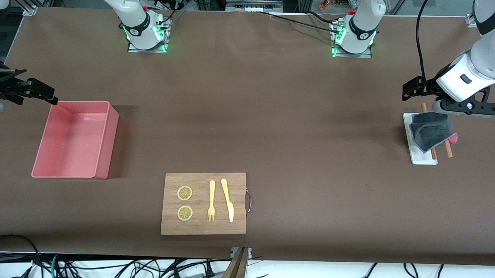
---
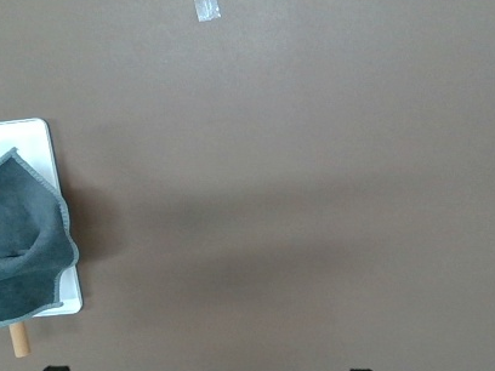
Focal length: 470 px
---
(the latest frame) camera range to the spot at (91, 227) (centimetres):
54.9
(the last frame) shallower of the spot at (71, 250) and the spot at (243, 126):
spot at (71, 250)
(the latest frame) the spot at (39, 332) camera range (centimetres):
57.5
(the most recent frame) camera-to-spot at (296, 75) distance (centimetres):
51.7
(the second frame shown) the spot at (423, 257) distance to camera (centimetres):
55.7
